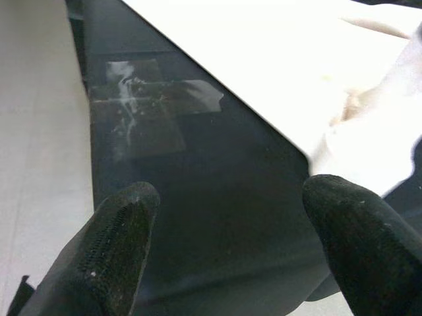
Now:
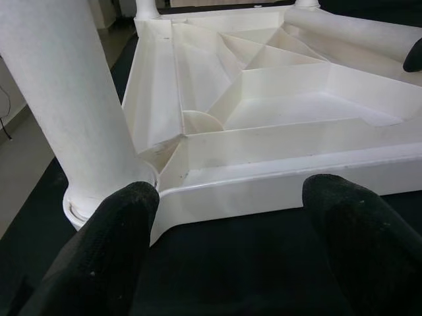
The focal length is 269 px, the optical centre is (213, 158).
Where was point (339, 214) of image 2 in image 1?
on the gripper
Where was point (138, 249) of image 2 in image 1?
on the gripper
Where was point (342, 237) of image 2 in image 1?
on the gripper
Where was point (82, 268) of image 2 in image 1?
on the gripper
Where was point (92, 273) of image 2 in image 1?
on the gripper
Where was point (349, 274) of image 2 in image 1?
on the gripper
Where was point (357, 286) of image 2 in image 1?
on the gripper
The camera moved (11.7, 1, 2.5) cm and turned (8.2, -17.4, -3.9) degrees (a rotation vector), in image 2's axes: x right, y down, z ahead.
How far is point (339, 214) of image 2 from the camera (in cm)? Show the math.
In image 1: it moves with the camera, so can't triangulate
Estimated depth: about 7.6 cm
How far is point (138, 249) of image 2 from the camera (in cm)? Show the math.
In image 1: it moves with the camera, so can't triangulate
Estimated depth: about 7.8 cm
